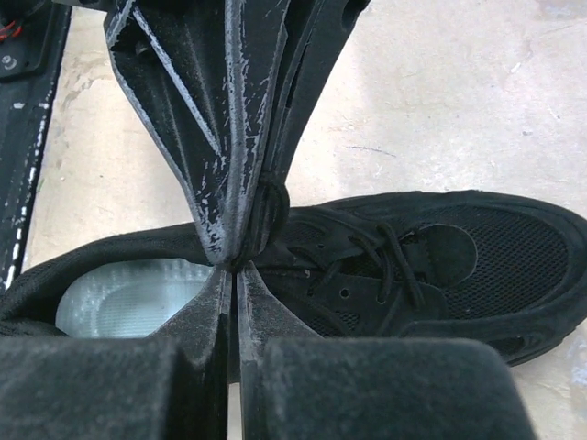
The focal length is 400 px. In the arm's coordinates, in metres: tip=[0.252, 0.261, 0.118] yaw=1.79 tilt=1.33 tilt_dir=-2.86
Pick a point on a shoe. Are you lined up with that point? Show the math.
Shoe: pixel (448, 266)
Where the gripper would land if lowered vertically: (234, 267)
Error right in the image ≈ 0.083 m
Error up in the image ≈ 0.005 m
Image right, in the arm's axes = (cos(yaw), sin(yaw)) = (cos(1.79), sin(1.79)) = (-0.217, 0.976)
Image up, in the arm's axes = (-sin(yaw), cos(yaw)) = (-0.976, -0.217)
Move = error right · image right + error up · image up = 0.083 · (-0.217, 0.976) + 0.005 · (-0.976, -0.217) = (-0.023, 0.080) m
New position = tip + move = (0.252, 0.261) + (-0.023, 0.080) = (0.229, 0.341) m
Length of the move = √((-0.023)² + 0.080²) = 0.083 m
Lined up (within 0.02 m)? 0.083 ≥ 0.02, so no
